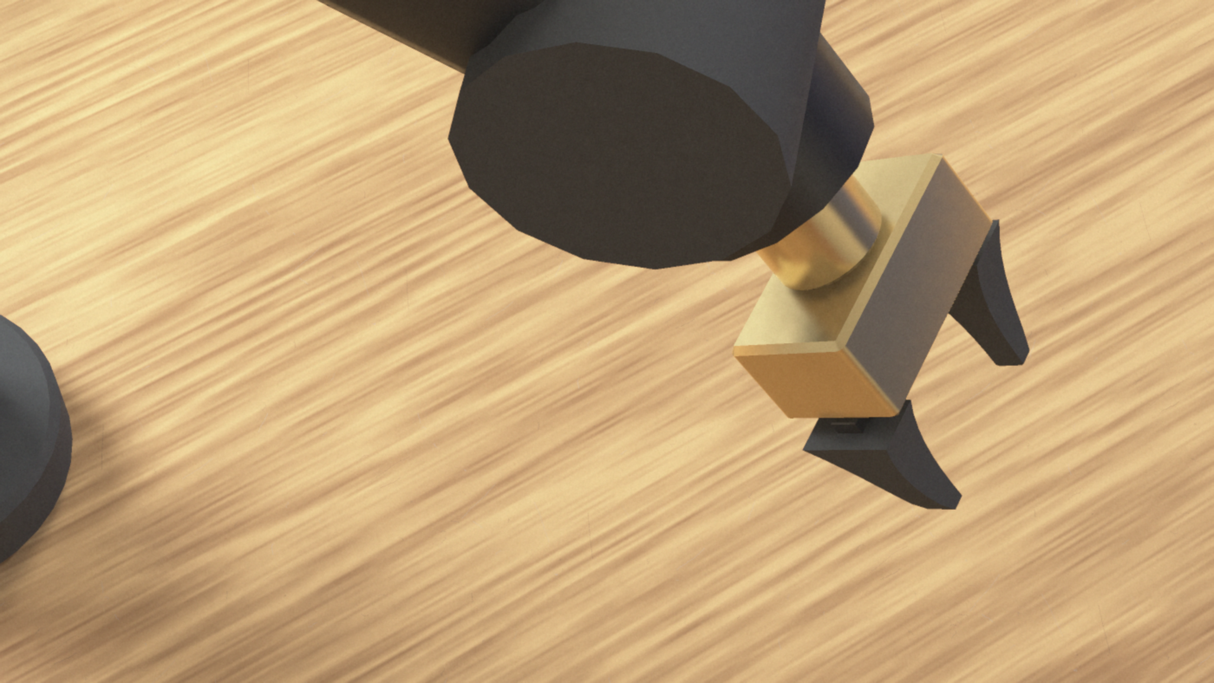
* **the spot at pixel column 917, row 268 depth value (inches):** 31
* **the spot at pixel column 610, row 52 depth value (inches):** 27
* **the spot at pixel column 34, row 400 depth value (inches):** 40
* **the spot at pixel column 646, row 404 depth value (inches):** 42
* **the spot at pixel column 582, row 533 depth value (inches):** 40
